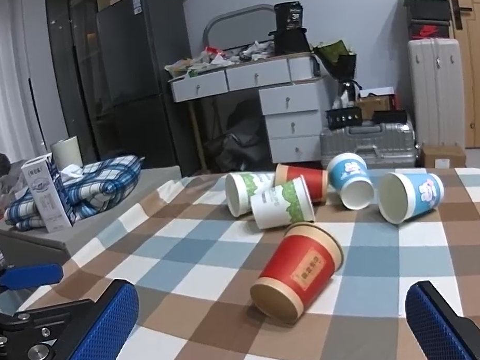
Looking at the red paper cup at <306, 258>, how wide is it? 5.7 centimeters
